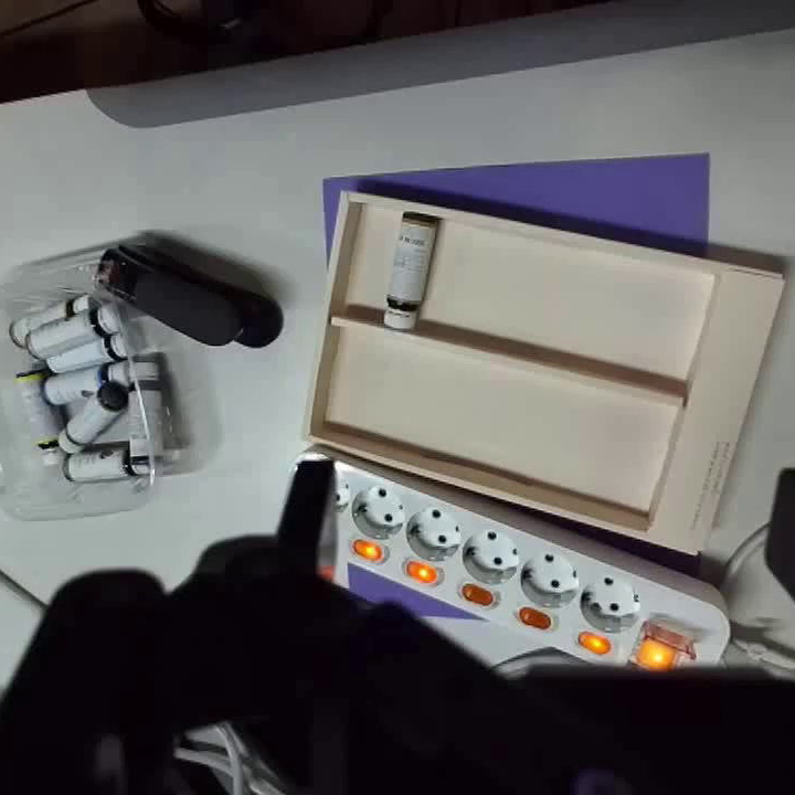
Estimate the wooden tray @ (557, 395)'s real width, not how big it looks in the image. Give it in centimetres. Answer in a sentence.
The breadth of the wooden tray @ (557, 395) is about 18.5 centimeters.
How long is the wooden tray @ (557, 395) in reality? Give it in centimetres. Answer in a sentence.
Based on the photo, the length of the wooden tray @ (557, 395) is estimated at 28.9 centimeters.
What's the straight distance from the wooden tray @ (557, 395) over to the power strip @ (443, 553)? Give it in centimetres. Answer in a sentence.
The estimated distance from the power strip @ (443, 553) to the wooden tray @ (557, 395) is 13.6 centimeters.
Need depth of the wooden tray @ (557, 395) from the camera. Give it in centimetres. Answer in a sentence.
The range from the camera to the wooden tray @ (557, 395) is 55.7 centimeters.
